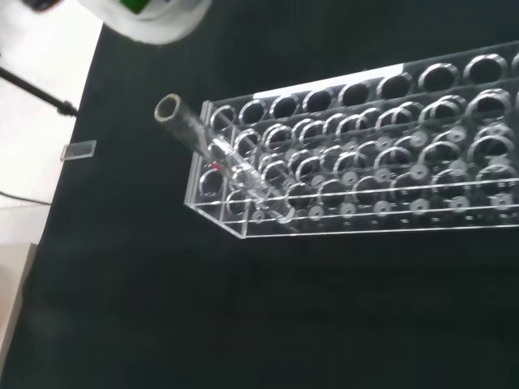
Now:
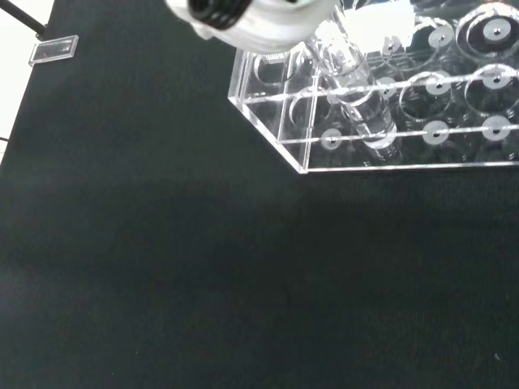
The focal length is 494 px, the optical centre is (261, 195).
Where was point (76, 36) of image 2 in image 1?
[95, 141]
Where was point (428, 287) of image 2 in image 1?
[311, 310]
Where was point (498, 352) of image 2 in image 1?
[345, 347]
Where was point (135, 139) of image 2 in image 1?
[136, 217]
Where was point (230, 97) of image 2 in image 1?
[186, 203]
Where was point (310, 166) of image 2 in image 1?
[247, 234]
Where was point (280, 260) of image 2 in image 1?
[227, 297]
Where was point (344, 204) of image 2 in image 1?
[266, 260]
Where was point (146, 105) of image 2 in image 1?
[143, 193]
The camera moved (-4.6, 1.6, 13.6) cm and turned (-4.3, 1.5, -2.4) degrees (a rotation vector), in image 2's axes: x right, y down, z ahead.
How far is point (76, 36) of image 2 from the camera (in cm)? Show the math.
Match in image 1: (95, 141)
Lens distortion: small
With the camera's turn undone = (95, 141) rotated by (4.3, -1.5, 2.4) degrees = (82, 95)
Parallax in y = 95 - 36 = 59 px
Pixels from centre = 95 - 195 = -100 px
Depth = (focal length · move down - pixels from centre · move ahead) / parallax = (494 · 1.6 - (-100) · 13.6) / 59 = (790.4 - (-1360)) / 59 = 2150.4 / 59 = 36.4 cm
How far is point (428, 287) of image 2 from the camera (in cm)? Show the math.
Match in image 1: (311, 310)
Lens distortion: small
With the camera's turn undone = (311, 310) rotated by (4.3, -1.5, 2.4) degrees = (293, 273)
Parallax in x = 293 - 428 = -135 px
Pixels from centre = 293 - 261 = 32 px
Depth = (focal length · move right - pixels from centre · move ahead) / parallax = (494 · (-4.6) - 32 · 13.6) / (-135) = (-2272.4 - 435.2) / (-135) = -2707.6 / (-135) = 20.1 cm
